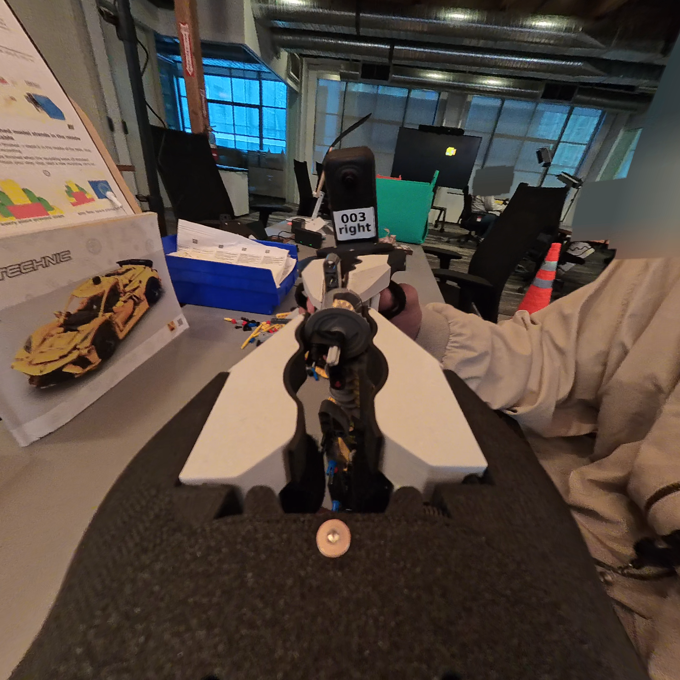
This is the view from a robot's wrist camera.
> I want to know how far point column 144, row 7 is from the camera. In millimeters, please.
It's about 3941 mm away.
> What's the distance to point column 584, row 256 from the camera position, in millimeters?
Approximately 3213 mm.
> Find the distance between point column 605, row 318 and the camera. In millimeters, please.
Depth: 339 mm.
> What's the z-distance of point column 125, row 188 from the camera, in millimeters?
Maybe 440 mm.
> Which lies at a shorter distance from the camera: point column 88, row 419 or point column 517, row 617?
That would be point column 517, row 617.
